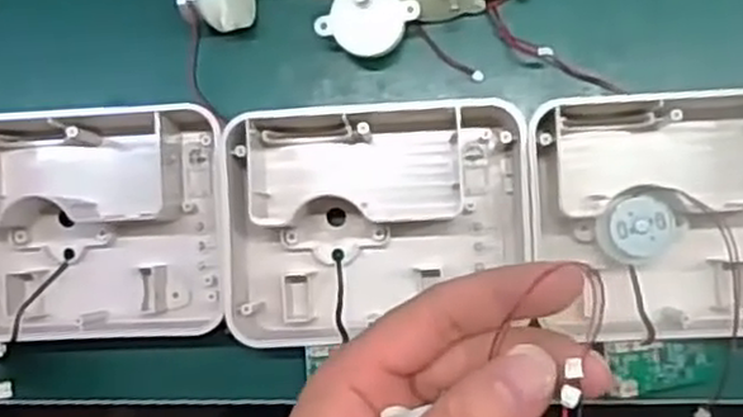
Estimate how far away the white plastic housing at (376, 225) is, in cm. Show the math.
Edges: (228, 223), (527, 223)
Real size ≈ 13.0 cm
Size in the image = 527 - 228 = 299 px
Focal length ≈ 880 px
Depth = focal length × real size / size in the image = 880 × 13.0 / 299 = 38.3 cm
